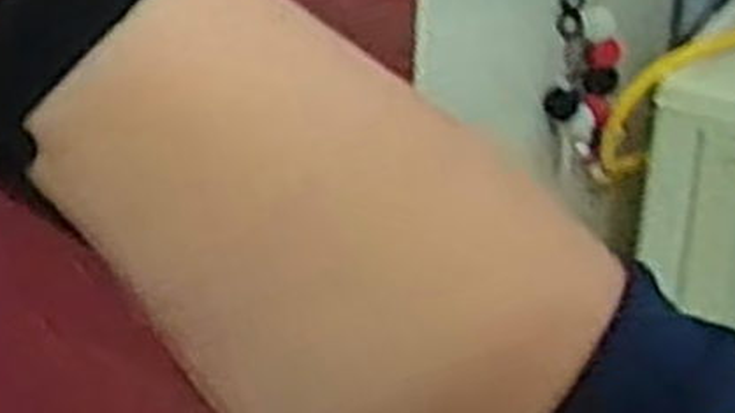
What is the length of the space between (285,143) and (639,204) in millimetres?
696

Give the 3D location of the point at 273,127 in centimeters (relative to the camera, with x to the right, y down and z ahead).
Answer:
(-1.9, -1.6, 26.6)

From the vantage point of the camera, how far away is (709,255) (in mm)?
929

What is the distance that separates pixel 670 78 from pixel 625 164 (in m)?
0.066

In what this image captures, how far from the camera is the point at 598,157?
3.025ft

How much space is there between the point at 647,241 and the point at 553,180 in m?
0.080

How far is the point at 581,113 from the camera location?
88.5 cm

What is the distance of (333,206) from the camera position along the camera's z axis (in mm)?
267

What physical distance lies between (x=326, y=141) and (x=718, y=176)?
674 mm

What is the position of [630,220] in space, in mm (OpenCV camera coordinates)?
(176, 9, 945)

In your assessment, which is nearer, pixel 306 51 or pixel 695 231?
pixel 306 51

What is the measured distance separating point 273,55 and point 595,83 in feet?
2.154

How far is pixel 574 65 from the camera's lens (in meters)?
0.885

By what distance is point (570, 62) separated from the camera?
882 mm

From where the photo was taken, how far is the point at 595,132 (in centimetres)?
91.0

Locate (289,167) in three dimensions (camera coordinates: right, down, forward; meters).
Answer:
(-0.016, -0.008, 0.266)

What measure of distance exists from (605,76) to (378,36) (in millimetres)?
269

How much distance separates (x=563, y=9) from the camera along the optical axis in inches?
34.27

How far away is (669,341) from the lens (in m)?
0.298
